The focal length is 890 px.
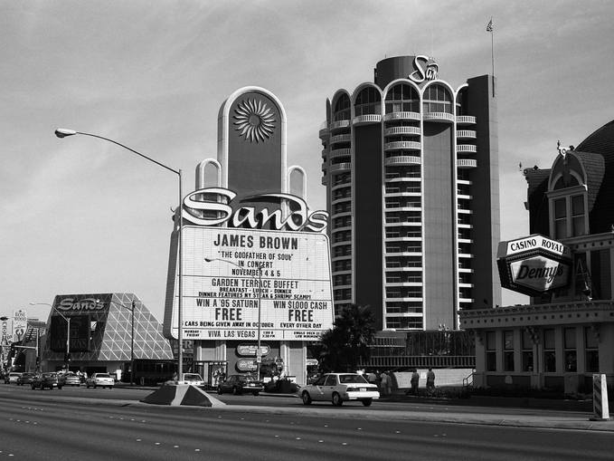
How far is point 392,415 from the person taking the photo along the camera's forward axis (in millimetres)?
32101

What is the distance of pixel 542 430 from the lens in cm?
2585

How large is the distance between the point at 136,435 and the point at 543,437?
10738mm

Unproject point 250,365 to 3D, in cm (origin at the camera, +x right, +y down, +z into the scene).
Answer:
(-498, 1196, 7863)

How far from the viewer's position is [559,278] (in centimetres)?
5042

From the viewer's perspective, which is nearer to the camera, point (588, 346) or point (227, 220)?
point (588, 346)

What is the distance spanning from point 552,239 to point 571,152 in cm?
521

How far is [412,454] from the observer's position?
1879 cm

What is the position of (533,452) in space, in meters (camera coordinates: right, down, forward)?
(4.88, 4.79, 19.22)

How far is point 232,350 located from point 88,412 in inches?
1724

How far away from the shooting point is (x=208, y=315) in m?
76.4

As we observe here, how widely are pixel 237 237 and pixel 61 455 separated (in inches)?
2330

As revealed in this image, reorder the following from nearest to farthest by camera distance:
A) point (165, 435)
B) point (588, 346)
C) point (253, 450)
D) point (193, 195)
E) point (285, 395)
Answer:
point (253, 450), point (165, 435), point (588, 346), point (285, 395), point (193, 195)

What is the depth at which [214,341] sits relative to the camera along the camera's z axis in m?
77.5

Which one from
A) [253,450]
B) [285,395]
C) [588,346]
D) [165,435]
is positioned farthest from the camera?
[285,395]

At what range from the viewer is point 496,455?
18595 mm

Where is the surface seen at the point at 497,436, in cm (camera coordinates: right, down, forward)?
(505, 543, 2353)

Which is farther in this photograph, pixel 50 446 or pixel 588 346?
pixel 588 346

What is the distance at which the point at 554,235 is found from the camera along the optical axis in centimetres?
5286

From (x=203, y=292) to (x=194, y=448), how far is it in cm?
5637

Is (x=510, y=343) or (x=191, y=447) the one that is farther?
(x=510, y=343)

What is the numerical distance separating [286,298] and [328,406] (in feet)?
128

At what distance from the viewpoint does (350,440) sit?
22.3 m
